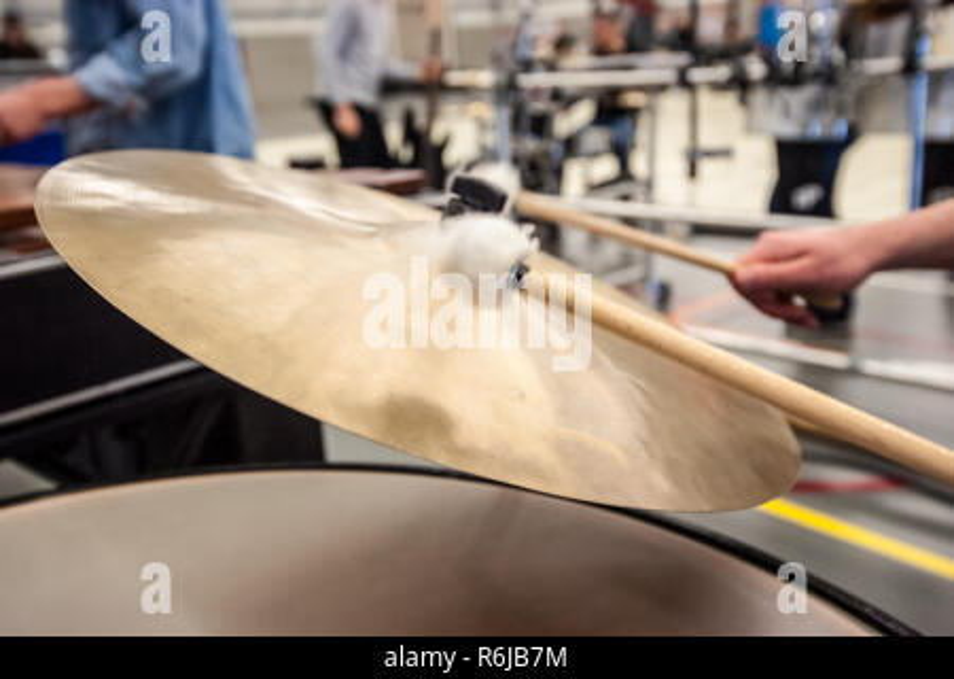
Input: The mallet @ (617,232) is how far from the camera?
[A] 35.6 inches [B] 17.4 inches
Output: [A] 35.6 inches
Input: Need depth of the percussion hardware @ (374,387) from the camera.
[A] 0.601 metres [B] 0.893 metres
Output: [A] 0.601 metres
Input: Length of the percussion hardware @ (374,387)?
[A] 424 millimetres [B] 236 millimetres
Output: [A] 424 millimetres
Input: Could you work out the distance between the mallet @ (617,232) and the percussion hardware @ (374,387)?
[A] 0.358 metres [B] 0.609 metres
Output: [A] 0.358 metres
